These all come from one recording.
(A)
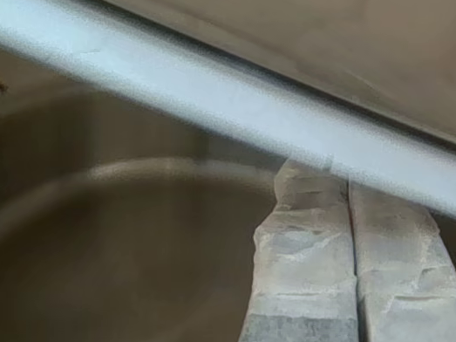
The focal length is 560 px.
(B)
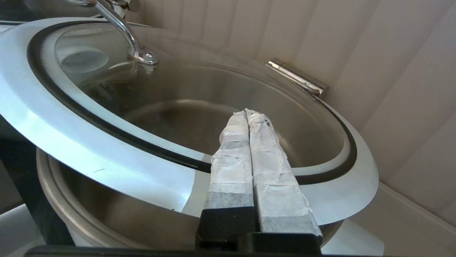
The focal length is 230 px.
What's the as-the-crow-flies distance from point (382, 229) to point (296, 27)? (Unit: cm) Around 32.8 centimetres
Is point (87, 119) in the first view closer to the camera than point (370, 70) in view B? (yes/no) No
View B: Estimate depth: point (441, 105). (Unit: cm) Around 28.2 centimetres
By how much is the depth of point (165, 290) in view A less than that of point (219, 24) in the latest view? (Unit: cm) 10.1 centimetres
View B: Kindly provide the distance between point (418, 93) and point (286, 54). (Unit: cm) Around 19.6 centimetres
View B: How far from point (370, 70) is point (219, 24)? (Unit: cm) Around 29.6 centimetres
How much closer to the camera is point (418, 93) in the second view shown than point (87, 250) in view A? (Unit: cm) 8.3 centimetres
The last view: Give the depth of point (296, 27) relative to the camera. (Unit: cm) Around 36.5 centimetres
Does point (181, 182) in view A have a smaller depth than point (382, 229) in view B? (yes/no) No
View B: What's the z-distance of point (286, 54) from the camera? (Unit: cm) Around 39.3 centimetres
